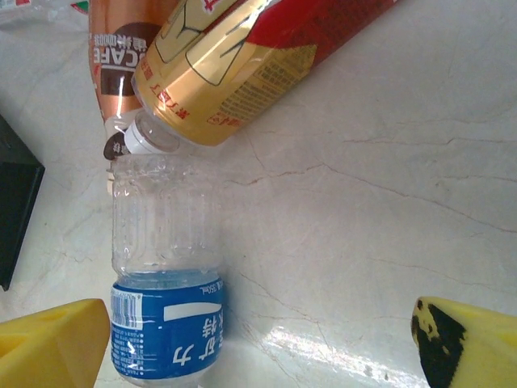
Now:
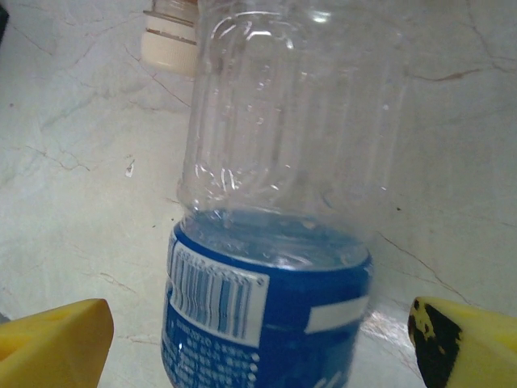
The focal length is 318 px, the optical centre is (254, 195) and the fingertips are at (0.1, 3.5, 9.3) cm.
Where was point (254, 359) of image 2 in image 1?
[141, 336]
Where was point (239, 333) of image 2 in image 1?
[134, 324]
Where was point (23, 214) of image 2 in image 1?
[52, 300]
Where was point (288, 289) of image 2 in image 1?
[152, 299]
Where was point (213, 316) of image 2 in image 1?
[123, 318]
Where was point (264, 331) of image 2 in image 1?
[144, 321]
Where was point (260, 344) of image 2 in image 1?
[143, 328]
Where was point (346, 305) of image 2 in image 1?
[188, 306]
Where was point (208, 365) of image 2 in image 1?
[123, 345]
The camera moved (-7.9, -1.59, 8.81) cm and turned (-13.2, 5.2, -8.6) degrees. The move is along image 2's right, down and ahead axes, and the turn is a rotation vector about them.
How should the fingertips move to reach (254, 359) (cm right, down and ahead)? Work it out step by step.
In image 1: (141, 336)
Lens distortion: small
Corrected for the turn = (141, 336) rotated by (13.2, -5.2, 8.6) degrees = (102, 239)
Shift in x = 102 - 254 = -152 px
Pixels from centre = 102 - 254 = -152 px
Depth = (focal length × move right - pixels from centre × move ahead) / shift = (318 × (-7.9) - (-152) × 8.81) / (-152) = (-2512.2 - (-1339.12)) / (-152) = -1173.08 / (-152) = 7.7 cm
Right of the camera = (x - centre x) × depth / focal length = (254 - 254) × 7.7 / 318 = 0.0 cm
Down from the camera = (y - centre y) × depth / focal length = (359 - 195) × 7.7 / 318 = 4.0 cm
Offset = (right, down, depth) - fingertips = (0.0, 4.0, 7.7) - (0.1, 3.5, 9.3) = (-0.1, 0.5, -1.6) cm
Between the fingers? yes
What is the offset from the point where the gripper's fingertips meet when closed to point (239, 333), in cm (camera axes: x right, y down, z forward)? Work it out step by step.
In image 1: (134, 324)
Lens distortion: small
Corrected for the turn = (134, 324) rotated by (13.2, -5.2, 8.6) degrees = (95, 228)
Shift in x = 95 - 239 = -144 px
Pixels from centre = 95 - 254 = -159 px
Depth = (focal length × move right - pixels from centre × move ahead) / shift = (318 × (-7.9) - (-159) × 8.81) / (-144) = (-2512.2 - (-1400.79)) / (-144) = -1111.41 / (-144) = 7.7 cm
Right of the camera = (x - centre x) × depth / focal length = (239 - 254) × 7.7 / 318 = -0.4 cm
Down from the camera = (y - centre y) × depth / focal length = (333 - 195) × 7.7 / 318 = 3.3 cm
Offset = (right, down, depth) - fingertips = (-0.4, 3.3, 7.7) - (0.1, 3.5, 9.3) = (-0.5, -0.2, -1.6) cm
Between the fingers? yes
